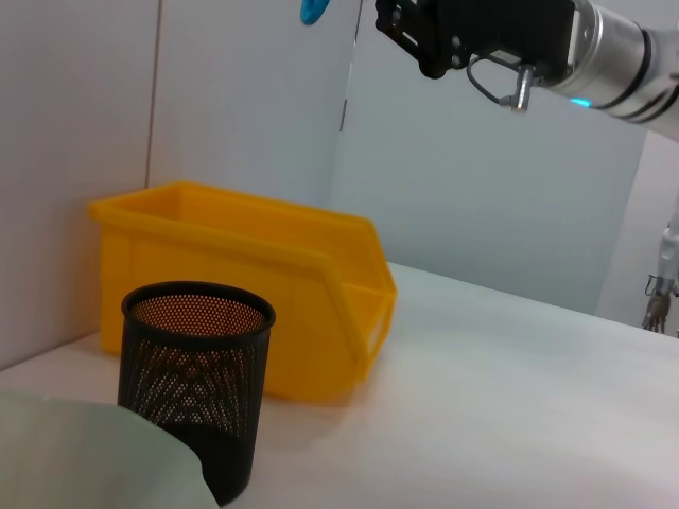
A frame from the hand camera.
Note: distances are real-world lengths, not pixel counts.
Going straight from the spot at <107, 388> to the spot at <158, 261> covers 9.6 cm.
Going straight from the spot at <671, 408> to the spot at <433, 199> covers 42.0 cm.
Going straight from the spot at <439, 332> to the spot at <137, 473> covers 39.9 cm.
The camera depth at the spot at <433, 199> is 89.7 cm.
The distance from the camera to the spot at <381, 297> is 55.5 cm.
